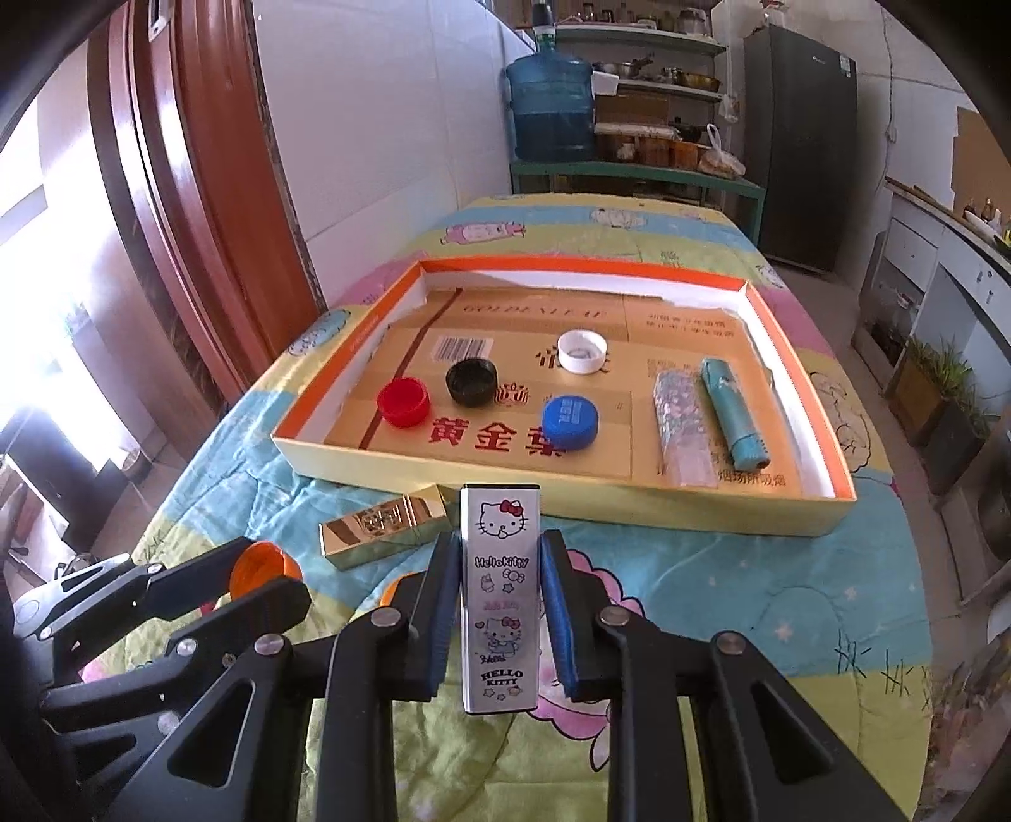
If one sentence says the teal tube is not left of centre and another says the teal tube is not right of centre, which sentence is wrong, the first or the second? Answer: the second
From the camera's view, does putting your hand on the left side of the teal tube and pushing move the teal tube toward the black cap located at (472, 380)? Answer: no
